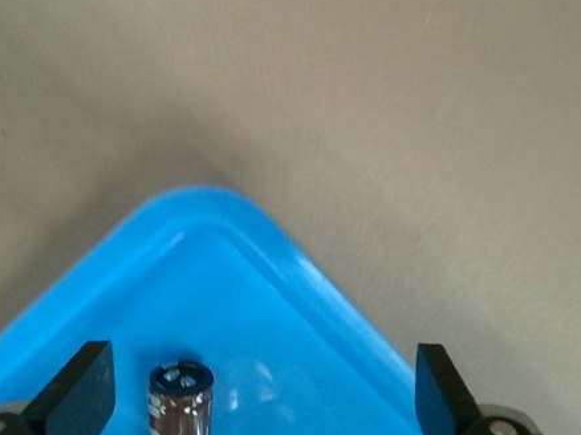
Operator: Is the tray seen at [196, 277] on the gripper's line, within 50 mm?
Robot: Yes.
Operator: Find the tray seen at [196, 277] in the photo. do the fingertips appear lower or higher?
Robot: Lower.
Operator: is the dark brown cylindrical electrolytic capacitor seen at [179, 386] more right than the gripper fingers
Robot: No.
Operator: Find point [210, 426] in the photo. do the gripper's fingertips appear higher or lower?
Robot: Higher.
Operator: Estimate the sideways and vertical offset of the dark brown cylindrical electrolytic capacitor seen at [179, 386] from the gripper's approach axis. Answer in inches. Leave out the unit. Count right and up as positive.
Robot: (-1.7, -1.4)
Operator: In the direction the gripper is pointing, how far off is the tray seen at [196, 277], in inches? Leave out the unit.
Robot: 3.0
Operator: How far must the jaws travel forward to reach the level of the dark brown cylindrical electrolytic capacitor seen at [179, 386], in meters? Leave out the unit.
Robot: 0.060
